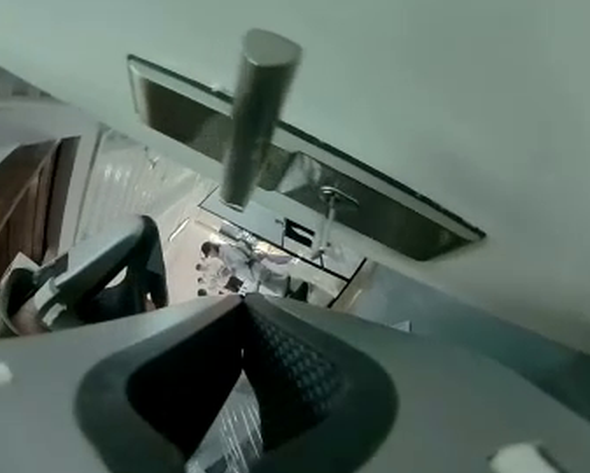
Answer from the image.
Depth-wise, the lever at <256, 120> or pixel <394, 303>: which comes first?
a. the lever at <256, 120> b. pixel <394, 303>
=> a. the lever at <256, 120>
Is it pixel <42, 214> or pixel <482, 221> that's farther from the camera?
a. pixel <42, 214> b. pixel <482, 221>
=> a. pixel <42, 214>
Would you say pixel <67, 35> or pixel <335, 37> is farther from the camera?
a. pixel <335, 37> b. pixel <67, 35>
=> b. pixel <67, 35>
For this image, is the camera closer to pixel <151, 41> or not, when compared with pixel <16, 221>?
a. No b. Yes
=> b. Yes
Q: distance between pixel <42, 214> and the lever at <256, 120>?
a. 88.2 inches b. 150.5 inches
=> a. 88.2 inches
